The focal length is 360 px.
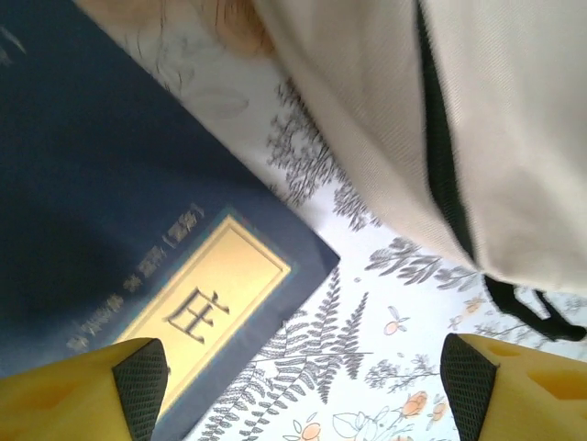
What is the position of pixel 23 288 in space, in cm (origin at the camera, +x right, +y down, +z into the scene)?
(-8.2, 2.0, 10.6)

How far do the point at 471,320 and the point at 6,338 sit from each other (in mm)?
227

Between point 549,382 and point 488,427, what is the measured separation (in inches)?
0.60

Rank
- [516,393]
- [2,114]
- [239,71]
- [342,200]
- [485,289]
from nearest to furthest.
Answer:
[516,393] < [2,114] < [239,71] < [342,200] < [485,289]

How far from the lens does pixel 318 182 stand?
14.5cm

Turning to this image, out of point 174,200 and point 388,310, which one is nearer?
point 174,200

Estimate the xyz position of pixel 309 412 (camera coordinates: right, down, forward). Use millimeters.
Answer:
(6, 96, 178)

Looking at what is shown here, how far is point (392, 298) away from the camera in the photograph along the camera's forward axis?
0.597 ft

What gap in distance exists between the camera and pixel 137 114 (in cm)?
10.9

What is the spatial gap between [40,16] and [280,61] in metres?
0.069

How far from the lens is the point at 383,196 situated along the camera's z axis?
0.433 ft

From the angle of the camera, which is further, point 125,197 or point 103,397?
point 125,197

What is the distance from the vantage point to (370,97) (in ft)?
0.341

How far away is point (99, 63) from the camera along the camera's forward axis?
102 millimetres

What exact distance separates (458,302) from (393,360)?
52 mm

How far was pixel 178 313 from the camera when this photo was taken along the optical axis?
0.401ft

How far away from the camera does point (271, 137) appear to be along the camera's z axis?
131 millimetres

